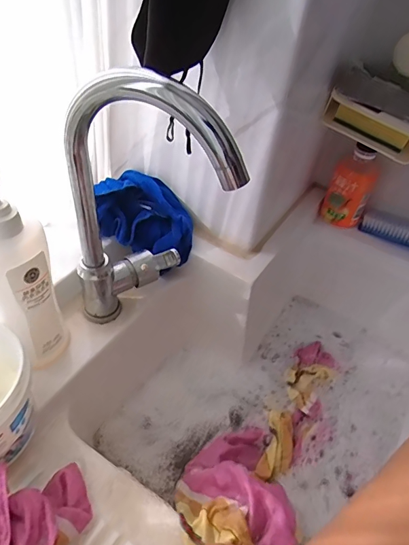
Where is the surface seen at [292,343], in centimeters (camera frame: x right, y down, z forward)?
(14.8, 11.9, 68.9)

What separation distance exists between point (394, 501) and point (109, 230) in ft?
1.395

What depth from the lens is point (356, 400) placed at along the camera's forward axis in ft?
2.059

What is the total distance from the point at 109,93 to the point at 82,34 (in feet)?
0.699

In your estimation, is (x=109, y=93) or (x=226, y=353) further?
(x=226, y=353)

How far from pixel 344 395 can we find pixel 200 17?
0.541 metres

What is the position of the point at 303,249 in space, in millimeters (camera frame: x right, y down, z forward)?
(167, -39, 696)

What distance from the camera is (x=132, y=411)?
0.571 m

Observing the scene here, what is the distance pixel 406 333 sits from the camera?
68.1 cm

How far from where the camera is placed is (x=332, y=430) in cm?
58.4

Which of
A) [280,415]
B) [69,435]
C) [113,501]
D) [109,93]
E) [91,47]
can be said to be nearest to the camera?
[109,93]

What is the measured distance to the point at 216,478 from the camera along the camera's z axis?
1.510ft

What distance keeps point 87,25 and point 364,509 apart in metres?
0.564

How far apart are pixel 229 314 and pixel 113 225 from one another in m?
0.205

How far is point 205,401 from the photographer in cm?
60.0

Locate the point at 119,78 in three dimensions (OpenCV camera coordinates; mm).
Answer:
(-64, -146, 309)

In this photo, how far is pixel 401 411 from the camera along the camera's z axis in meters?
0.614

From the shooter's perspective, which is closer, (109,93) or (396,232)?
(109,93)

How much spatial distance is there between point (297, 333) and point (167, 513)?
1.291 feet

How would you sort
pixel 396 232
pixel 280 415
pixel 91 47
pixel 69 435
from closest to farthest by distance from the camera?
pixel 69 435 < pixel 91 47 < pixel 280 415 < pixel 396 232

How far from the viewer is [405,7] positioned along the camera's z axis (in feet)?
1.329

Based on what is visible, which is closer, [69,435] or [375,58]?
[69,435]

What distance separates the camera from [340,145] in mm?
578
